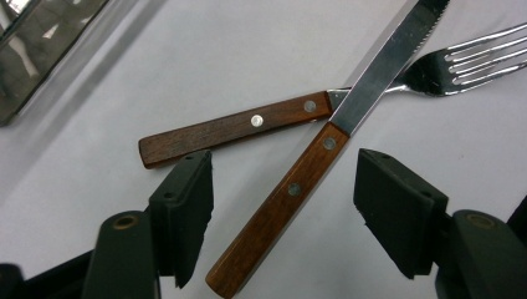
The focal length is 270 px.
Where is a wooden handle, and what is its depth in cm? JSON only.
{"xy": [244, 254], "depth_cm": 12.7}
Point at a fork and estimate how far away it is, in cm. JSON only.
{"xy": [456, 69], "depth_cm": 13.9}
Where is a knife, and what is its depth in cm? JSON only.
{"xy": [407, 33], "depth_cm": 13.5}
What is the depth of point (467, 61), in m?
0.139
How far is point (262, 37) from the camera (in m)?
0.146
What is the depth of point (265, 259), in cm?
13.4
